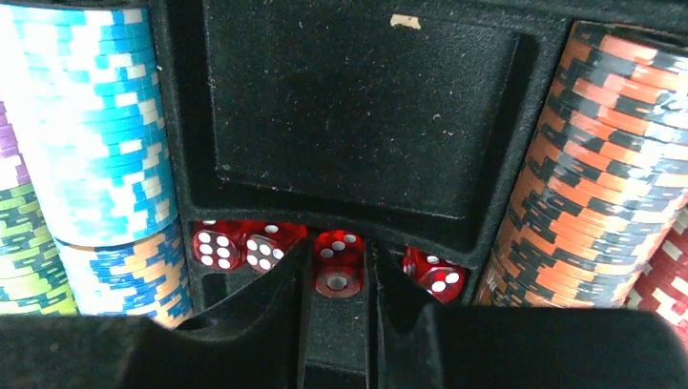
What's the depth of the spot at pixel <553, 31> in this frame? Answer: Roughly 0.094 metres from the viewpoint.
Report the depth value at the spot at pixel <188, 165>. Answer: Looks like 0.133 metres.
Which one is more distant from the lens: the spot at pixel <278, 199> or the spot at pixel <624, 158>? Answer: The spot at pixel <278, 199>, I'd say.
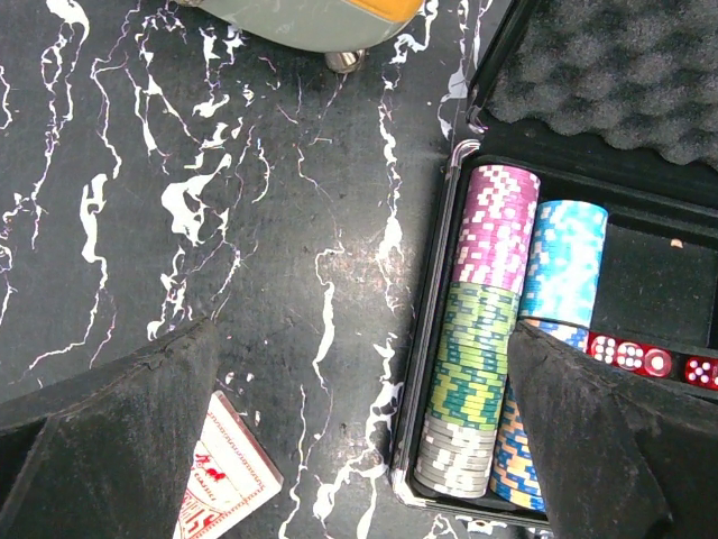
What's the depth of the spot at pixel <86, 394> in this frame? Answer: Roughly 0.087 metres from the viewpoint.
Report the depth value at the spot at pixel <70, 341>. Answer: Looks like 0.279 metres.
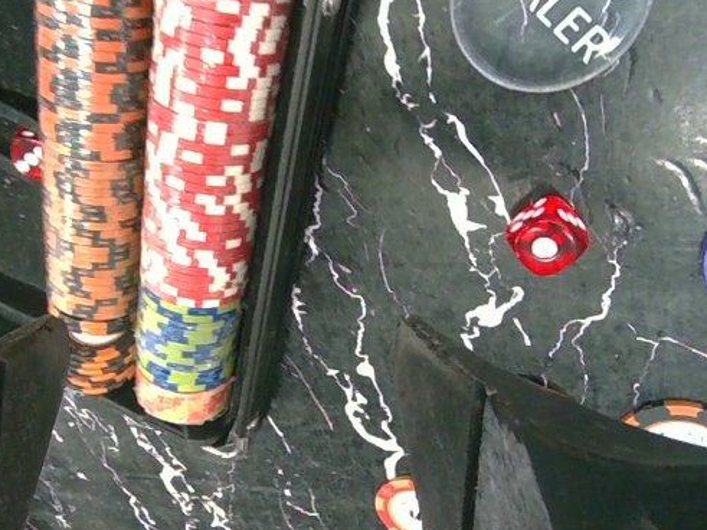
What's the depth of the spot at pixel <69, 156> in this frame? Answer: Roughly 0.193 metres from the viewpoint.
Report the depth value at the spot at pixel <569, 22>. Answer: Looks like 0.177 metres.
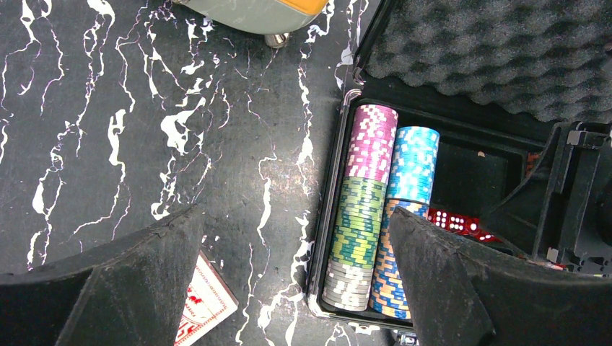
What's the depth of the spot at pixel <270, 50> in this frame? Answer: Roughly 0.314 metres from the viewpoint.
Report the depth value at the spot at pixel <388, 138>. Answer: Looks like 0.275 metres.
